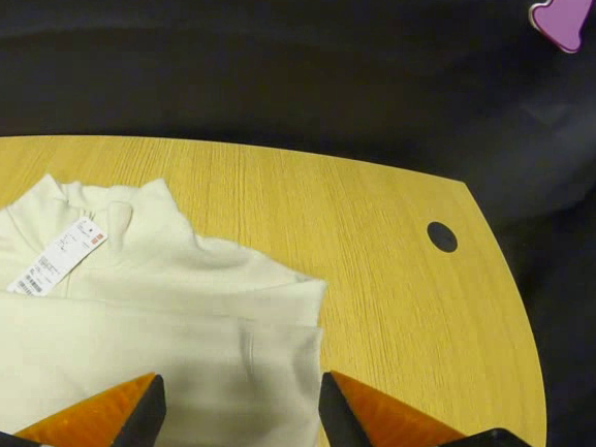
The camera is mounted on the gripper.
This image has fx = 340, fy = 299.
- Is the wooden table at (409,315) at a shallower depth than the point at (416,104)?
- Yes.
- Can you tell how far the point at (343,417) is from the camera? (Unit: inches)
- 4.3 in.
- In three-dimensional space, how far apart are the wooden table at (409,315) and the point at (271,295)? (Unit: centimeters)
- 16.4 cm.
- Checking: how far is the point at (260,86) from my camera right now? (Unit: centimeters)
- 37.5 cm.
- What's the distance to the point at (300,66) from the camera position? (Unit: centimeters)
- 35.8 cm.
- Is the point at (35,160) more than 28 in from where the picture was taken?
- No.
